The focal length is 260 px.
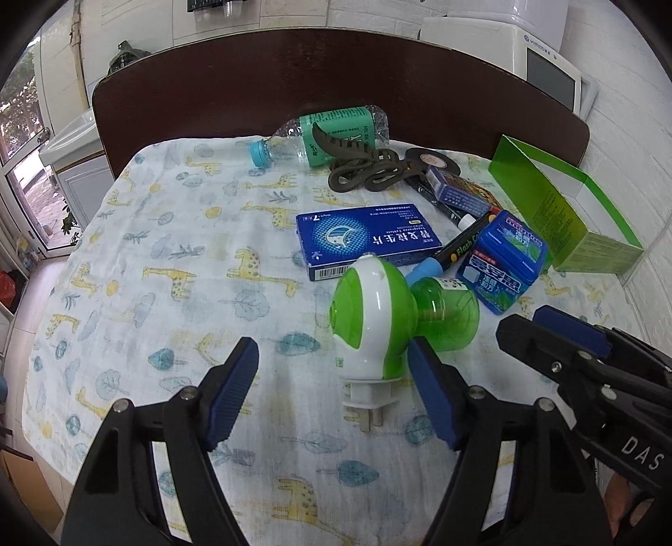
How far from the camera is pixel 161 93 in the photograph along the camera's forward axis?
0.657ft

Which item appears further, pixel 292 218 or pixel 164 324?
pixel 292 218

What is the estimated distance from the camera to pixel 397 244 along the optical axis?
0.188 metres

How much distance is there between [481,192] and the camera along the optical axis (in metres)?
0.247

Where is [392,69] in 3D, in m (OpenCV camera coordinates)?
(0.063, -0.242, 0.225)

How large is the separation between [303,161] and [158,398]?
0.857 ft

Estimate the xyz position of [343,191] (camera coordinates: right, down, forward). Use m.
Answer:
(0.004, -0.086, 0.250)

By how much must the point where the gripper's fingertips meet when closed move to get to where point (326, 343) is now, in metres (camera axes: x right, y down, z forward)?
(-0.008, 0.006, 0.024)

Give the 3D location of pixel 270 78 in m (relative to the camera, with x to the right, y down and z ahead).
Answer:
(-0.079, -0.226, 0.223)

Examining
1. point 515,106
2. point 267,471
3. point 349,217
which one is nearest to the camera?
point 267,471

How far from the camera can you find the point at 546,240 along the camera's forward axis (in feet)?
0.755

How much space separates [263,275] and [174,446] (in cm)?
14.3

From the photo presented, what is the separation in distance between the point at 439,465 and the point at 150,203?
13.93 inches

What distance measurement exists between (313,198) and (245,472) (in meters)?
0.230

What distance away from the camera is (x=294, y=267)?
0.189 m

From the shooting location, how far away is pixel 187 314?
156mm

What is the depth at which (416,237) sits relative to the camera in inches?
7.64

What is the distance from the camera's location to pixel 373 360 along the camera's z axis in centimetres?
11.1

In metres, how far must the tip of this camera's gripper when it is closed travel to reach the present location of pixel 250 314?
0.067

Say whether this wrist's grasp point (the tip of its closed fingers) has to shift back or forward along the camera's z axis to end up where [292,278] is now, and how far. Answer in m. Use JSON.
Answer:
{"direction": "forward", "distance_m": 0.052}

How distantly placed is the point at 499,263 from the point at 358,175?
159 millimetres

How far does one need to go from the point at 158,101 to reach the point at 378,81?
0.276 m

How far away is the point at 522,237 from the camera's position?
152mm

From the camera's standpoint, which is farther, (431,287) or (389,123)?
(389,123)

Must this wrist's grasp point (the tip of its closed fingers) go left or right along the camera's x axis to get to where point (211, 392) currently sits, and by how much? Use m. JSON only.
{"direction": "left", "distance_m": 0.042}

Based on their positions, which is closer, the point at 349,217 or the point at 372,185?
the point at 349,217

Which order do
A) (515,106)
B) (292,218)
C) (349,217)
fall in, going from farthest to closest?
(515,106)
(292,218)
(349,217)
